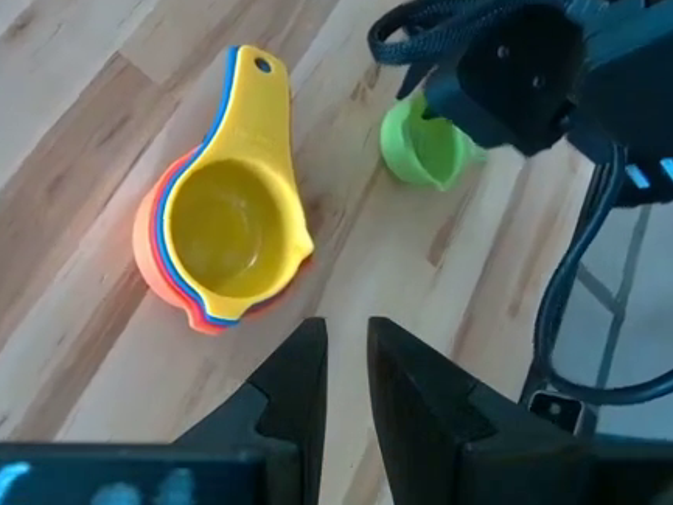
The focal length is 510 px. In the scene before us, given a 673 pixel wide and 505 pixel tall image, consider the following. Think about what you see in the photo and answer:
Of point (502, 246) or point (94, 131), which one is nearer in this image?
point (94, 131)

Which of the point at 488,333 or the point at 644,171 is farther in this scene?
the point at 644,171

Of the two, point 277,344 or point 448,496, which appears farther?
point 277,344

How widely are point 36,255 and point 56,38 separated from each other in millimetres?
115

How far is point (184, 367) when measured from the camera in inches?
11.06

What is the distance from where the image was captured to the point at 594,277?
2.384 m

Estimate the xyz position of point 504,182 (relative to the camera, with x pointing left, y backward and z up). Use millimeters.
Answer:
(-148, -455, 62)

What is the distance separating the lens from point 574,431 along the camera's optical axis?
39.6cm

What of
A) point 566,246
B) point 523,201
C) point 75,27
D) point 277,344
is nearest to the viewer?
point 75,27

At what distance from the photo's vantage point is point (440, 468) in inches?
2.65

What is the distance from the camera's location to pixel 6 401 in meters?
0.230

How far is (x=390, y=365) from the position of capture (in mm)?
87

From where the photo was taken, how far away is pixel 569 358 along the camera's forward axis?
7.320 feet

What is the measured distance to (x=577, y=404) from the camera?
1.332 ft

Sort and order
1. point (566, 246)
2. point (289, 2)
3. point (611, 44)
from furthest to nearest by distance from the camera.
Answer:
point (566, 246) → point (289, 2) → point (611, 44)

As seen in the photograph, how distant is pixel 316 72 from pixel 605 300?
2457 mm

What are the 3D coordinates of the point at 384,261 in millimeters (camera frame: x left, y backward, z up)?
(-34, -370, -7)

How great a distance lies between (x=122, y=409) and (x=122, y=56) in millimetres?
194

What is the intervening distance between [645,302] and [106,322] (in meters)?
2.931

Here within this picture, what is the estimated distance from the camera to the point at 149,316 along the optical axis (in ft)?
0.893

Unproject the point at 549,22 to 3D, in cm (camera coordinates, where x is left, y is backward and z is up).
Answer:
(-8.8, -21.4, 9.6)

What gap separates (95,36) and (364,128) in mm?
185

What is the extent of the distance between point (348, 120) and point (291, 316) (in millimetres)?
146
